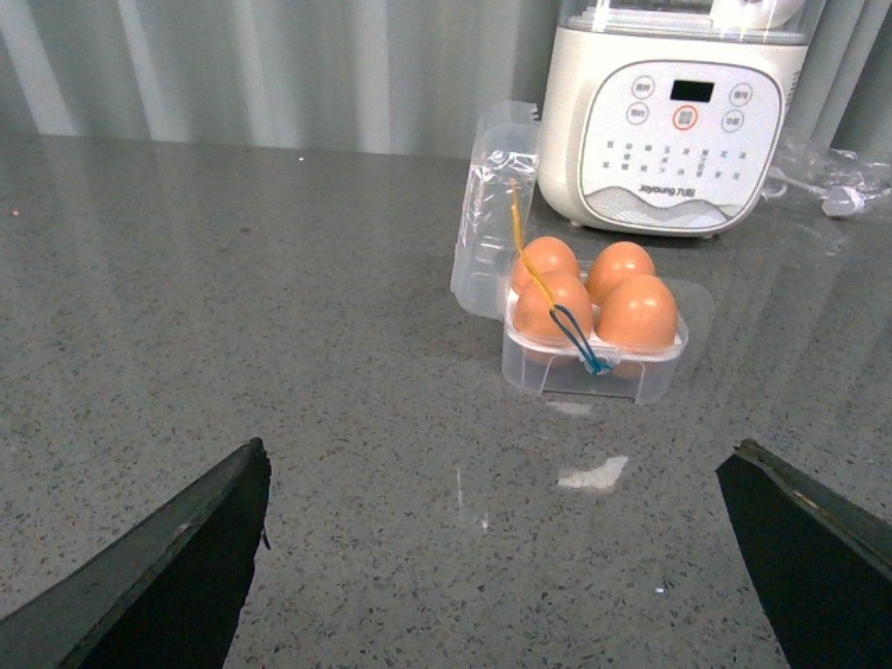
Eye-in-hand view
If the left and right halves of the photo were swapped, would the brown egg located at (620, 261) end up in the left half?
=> yes
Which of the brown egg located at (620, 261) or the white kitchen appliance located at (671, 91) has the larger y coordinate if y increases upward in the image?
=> the white kitchen appliance
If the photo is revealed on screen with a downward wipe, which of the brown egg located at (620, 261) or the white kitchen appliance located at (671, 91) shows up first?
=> the white kitchen appliance
